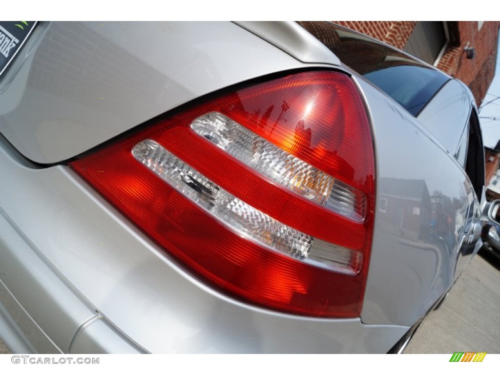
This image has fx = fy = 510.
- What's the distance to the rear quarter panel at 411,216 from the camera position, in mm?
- 730 millimeters
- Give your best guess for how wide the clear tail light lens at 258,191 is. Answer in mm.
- 383 millimeters
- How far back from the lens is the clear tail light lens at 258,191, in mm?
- 627 millimeters
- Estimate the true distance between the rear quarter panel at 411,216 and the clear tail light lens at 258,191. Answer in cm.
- 24.5 centimeters
